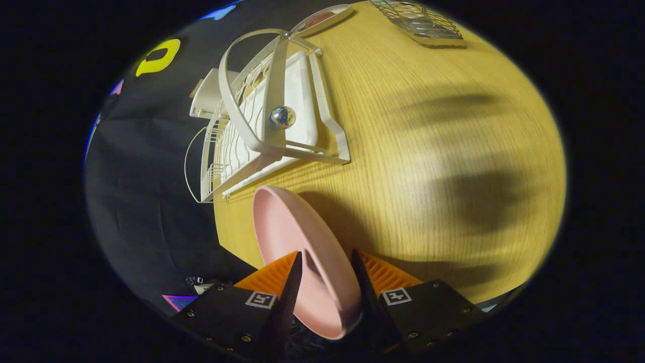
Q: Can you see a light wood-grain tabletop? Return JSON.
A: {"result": true}
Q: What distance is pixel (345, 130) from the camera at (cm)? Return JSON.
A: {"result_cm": 15.7}
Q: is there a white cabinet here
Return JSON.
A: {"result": false}
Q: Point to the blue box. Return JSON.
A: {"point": null}
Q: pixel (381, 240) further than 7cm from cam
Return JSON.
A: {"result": true}
